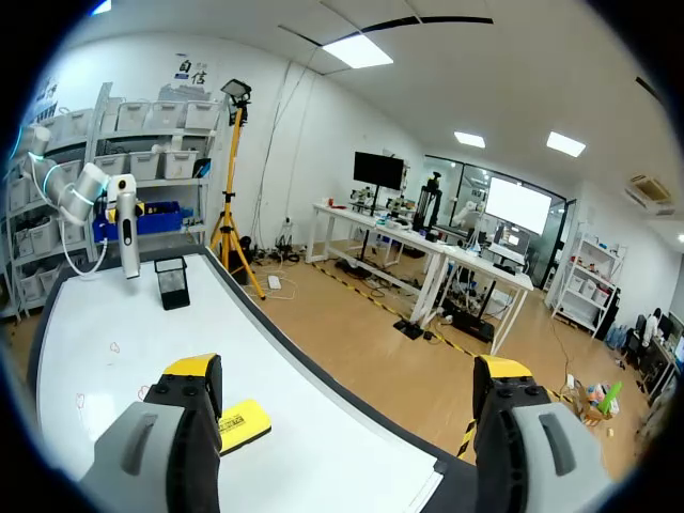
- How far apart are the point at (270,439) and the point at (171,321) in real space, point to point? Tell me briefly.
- I get 0.33 meters.
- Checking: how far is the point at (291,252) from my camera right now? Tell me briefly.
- I'd say 3.00 meters.
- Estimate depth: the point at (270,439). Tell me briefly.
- Somewhere near 0.22 meters.
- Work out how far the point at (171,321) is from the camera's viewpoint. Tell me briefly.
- Looks like 0.36 meters.
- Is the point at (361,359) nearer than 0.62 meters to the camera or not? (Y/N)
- N
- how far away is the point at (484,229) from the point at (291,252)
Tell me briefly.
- I'd say 2.60 meters.
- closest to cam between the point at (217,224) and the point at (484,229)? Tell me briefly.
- the point at (217,224)
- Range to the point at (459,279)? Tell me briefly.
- Close to 2.83 meters.
